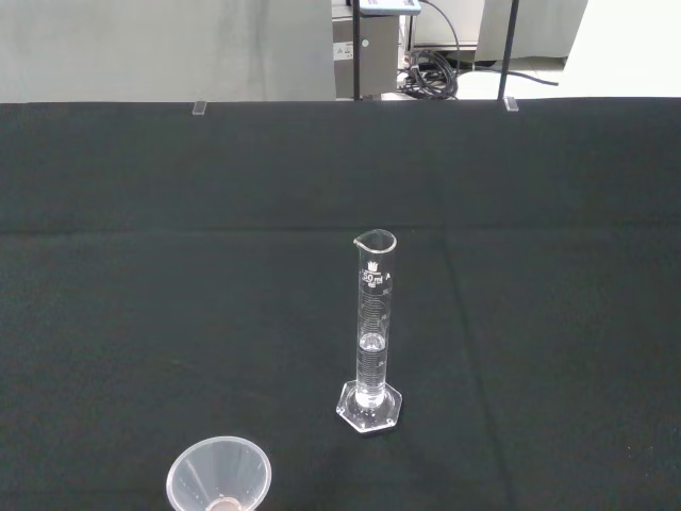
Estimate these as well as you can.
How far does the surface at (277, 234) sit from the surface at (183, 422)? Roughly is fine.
28cm
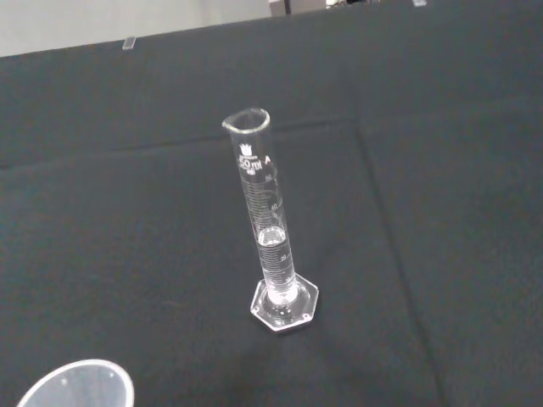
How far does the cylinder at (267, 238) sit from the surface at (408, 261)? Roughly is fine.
16cm
